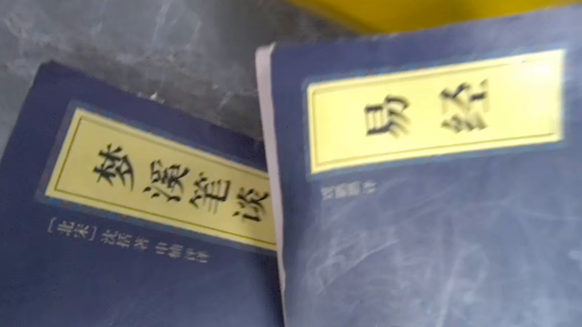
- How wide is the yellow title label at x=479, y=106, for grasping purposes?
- approximately 2.9 cm
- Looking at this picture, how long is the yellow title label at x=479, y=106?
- approximately 8.7 cm
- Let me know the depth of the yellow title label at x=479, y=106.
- approximately 12.4 cm
